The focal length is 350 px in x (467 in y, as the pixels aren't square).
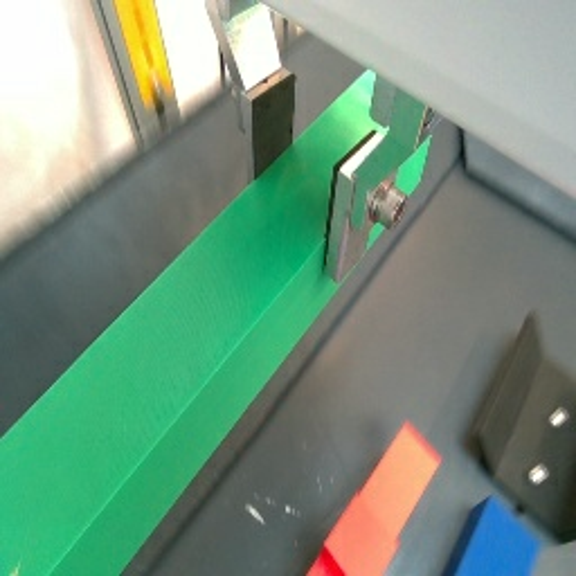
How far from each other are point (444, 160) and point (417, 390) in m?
0.27

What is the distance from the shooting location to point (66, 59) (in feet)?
0.94

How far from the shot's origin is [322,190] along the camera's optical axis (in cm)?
14.3

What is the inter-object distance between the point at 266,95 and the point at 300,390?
9.88 inches

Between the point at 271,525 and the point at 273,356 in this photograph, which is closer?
the point at 273,356

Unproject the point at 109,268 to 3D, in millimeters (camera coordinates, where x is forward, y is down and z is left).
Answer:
(270, -13, 133)

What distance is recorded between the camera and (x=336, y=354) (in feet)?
1.20

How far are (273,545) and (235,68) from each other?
0.892ft

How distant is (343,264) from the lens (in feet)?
0.44

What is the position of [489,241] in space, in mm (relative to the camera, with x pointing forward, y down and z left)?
(428, -45, -255)

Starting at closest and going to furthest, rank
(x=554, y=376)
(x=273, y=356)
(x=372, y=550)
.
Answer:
1. (x=273, y=356)
2. (x=372, y=550)
3. (x=554, y=376)

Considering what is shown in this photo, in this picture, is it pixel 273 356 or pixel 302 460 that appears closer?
pixel 273 356

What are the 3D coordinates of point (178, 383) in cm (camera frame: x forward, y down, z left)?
(11.2, 2.2, 3.3)

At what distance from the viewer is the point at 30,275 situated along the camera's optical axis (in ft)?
0.82

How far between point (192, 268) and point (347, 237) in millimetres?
57

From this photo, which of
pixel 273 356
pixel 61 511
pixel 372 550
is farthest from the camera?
pixel 372 550

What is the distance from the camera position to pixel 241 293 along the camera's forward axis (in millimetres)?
125

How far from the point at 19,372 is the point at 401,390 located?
0.32 m

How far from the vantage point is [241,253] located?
5.24 inches

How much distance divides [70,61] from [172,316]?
26.1cm

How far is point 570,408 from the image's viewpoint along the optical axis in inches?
12.79

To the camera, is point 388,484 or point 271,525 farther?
point 271,525

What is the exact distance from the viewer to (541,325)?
1.228 ft
